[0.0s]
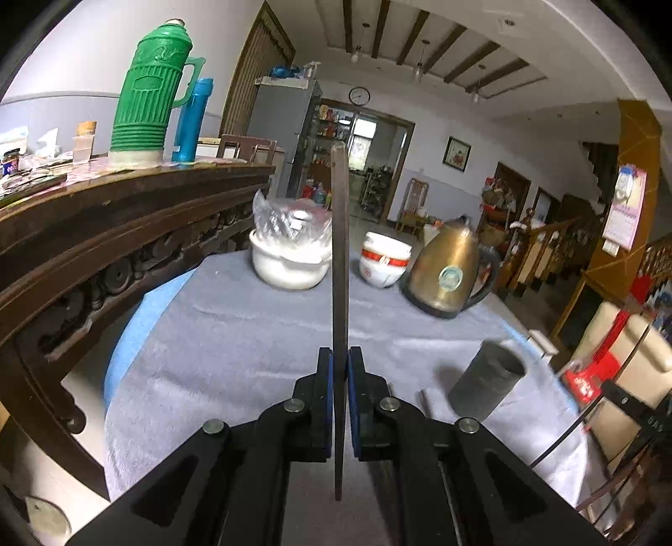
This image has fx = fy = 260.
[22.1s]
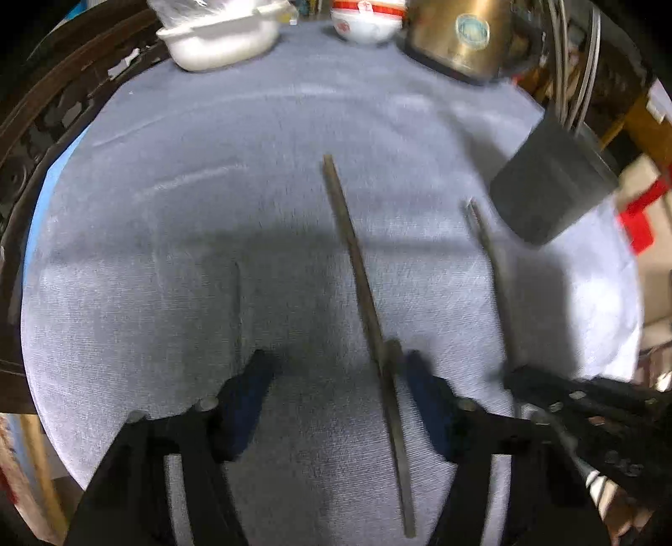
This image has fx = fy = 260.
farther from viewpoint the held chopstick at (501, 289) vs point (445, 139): point (445, 139)
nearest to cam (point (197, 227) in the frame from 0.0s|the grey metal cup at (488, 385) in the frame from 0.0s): the grey metal cup at (488, 385) in the frame from 0.0s
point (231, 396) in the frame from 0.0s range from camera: 10.0 inches
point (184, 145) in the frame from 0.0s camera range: 18.4 inches
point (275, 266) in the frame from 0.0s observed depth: 18.1 inches
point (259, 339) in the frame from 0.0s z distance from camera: 13.8 inches
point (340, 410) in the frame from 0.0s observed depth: 4.2 inches
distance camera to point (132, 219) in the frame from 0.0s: 10.9 inches
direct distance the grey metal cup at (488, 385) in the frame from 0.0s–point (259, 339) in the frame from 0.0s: 12.4 inches
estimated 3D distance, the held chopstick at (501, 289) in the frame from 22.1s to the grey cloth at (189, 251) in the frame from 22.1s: 8.0 inches
